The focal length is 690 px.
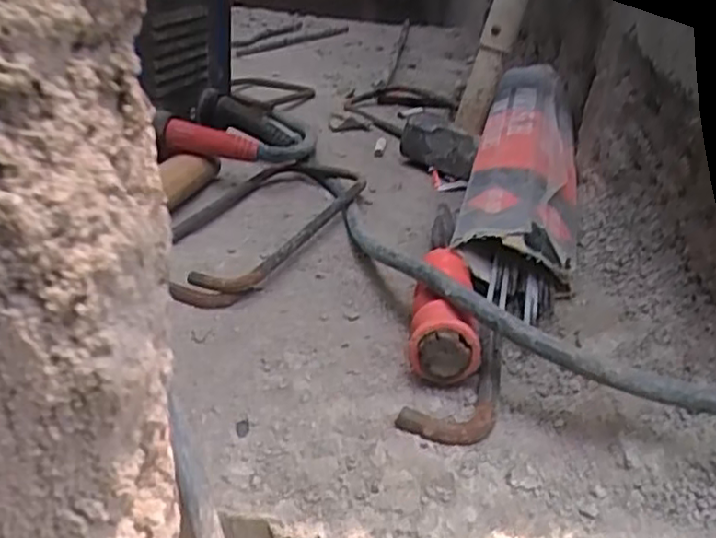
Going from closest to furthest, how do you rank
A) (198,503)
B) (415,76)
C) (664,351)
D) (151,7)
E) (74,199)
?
(74,199) < (198,503) < (664,351) < (151,7) < (415,76)

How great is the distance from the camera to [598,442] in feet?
0.989

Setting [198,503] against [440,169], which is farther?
[440,169]

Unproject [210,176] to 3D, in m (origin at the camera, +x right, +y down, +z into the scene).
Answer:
(-0.114, -0.071, 0.531)

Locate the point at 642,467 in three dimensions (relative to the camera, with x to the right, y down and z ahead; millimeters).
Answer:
(117, 81, 282)

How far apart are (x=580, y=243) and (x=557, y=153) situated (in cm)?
9.9

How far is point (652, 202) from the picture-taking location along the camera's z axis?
0.418 m

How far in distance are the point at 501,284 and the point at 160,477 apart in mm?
299

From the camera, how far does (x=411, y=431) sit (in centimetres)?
30.4

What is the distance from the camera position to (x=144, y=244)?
0.088m

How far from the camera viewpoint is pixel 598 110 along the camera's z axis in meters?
0.495

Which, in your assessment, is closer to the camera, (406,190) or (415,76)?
(406,190)

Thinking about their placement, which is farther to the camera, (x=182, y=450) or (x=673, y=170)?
(x=673, y=170)

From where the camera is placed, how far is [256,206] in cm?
51.6

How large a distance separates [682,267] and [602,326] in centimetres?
5.9

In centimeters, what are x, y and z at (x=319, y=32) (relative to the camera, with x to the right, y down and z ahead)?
(-6.7, -41.7, 121.7)

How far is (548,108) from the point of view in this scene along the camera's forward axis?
560 mm

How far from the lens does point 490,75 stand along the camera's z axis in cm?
57.1

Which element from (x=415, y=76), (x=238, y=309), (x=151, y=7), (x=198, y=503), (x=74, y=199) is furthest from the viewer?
(x=415, y=76)

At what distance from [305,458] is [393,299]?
0.143 m

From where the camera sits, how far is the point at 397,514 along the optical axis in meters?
0.267

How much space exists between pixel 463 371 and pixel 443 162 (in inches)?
11.74

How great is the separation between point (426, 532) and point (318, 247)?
0.770 feet
